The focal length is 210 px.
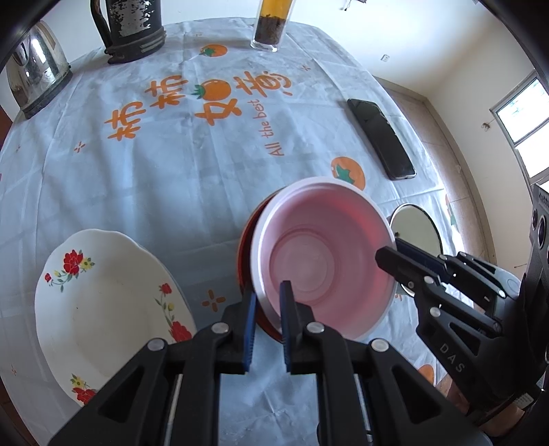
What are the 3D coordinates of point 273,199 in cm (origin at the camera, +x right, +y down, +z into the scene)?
(0.3, -2.1, 12.5)

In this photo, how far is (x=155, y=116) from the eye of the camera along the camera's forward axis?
0.212 meters

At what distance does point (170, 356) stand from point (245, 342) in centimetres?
3.1

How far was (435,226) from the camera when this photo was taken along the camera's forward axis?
19.9 centimetres

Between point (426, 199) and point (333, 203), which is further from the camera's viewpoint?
point (426, 199)

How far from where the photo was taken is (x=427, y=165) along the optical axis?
301mm

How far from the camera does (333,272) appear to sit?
0.587 feet

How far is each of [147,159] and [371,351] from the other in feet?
0.833

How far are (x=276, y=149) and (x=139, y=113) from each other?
0.196 metres

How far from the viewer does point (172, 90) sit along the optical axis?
228 mm

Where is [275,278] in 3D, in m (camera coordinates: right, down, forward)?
(0.005, 0.035, 0.165)

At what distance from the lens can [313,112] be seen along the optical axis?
0.264 m

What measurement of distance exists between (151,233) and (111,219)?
0.053 meters

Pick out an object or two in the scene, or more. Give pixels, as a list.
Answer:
- window [521, 116]

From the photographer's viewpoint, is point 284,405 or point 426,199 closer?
point 284,405

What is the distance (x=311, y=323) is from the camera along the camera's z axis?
0.265ft

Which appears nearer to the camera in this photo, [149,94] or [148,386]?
[148,386]

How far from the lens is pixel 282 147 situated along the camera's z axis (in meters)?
0.234
